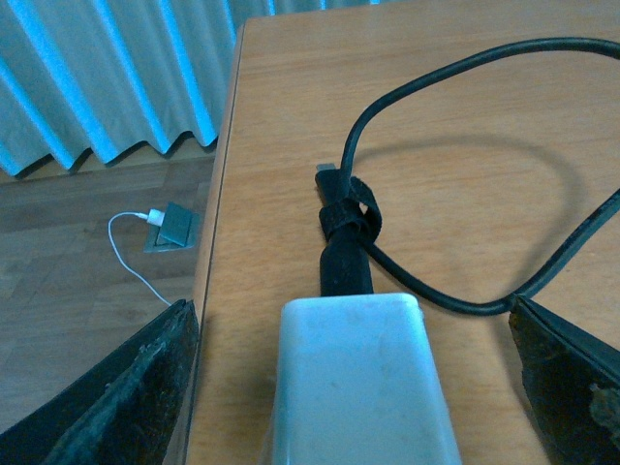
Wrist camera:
[request] In this image, which is closer: the charger at (359, 383) or the surface at (196, 117)? Return JSON.
[reply] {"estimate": "charger at (359, 383)"}
[request] distance from the charger at (359, 383) to the surface at (196, 117) (millimeters)? Return JSON.
[reply] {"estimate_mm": 1132}
[request] The surface at (19, 178) and the surface at (600, 287): which one is nearer to the camera? Return JSON.
[reply] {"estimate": "surface at (600, 287)"}
[request] Depth of the surface at (31, 172) from the viewer (millimeters)? Return JSON.
[reply] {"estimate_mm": 1186}
[request] Need depth of the surface at (509, 437) from the camera. Answer in millimeters. Return JSON.
[reply] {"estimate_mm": 98}
[request] Can you tell how far the surface at (56, 222) is from the camera (millimeters)? Return JSON.
[reply] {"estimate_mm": 1014}
